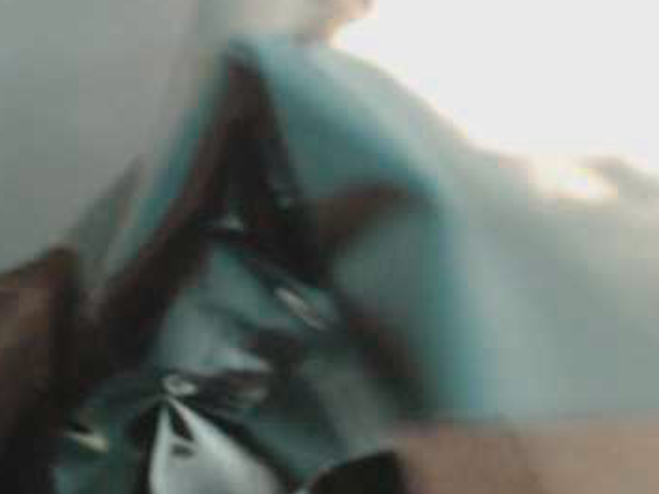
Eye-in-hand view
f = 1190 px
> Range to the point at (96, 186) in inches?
7.1
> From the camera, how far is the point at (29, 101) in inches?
7.2
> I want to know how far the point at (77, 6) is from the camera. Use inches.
7.6
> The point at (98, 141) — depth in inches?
7.2
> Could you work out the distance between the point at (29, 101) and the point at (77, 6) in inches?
0.8
